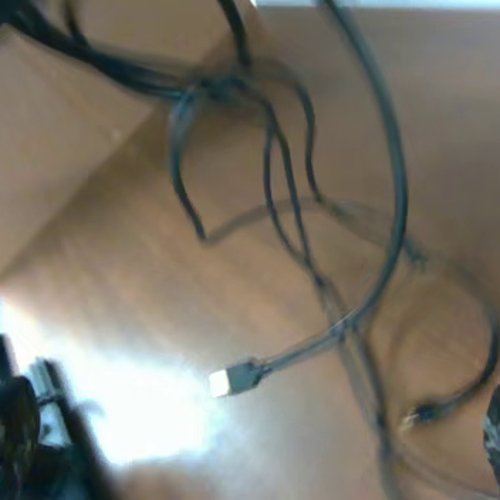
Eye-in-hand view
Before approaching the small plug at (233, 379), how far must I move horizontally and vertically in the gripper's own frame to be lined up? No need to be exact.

left by 4 cm / down by 25 cm

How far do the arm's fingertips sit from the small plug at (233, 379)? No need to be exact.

40 cm

